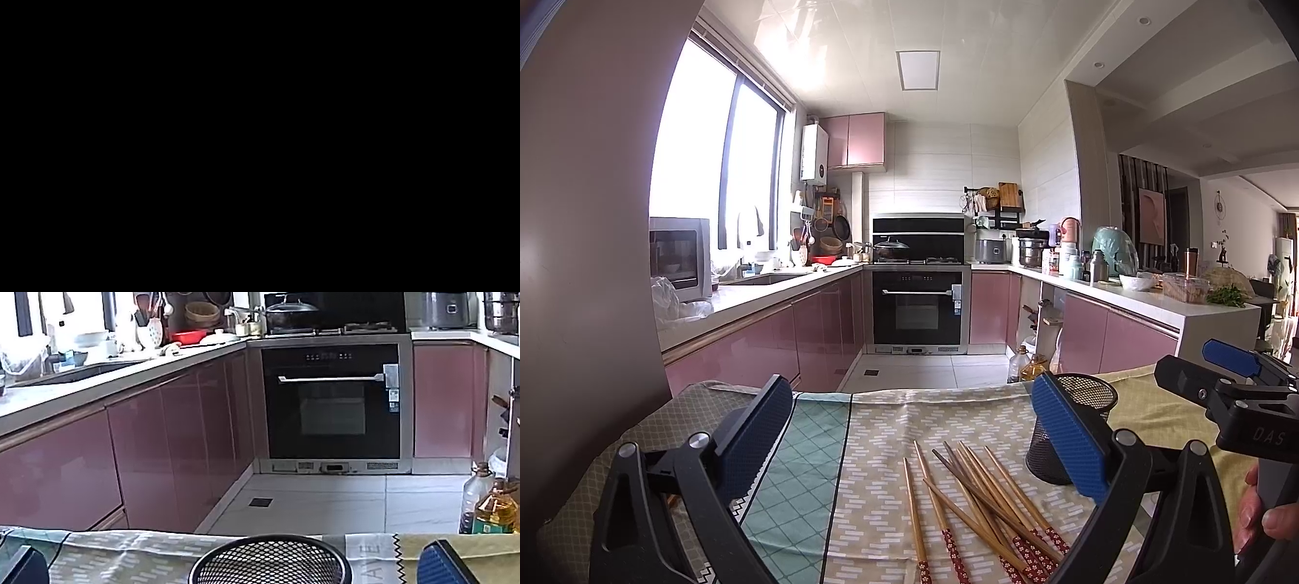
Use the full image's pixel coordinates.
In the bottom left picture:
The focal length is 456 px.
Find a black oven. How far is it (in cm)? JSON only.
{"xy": [335, 404], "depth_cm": 245.6}
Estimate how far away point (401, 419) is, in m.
2.352
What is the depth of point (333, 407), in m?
2.465
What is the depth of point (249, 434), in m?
2.631
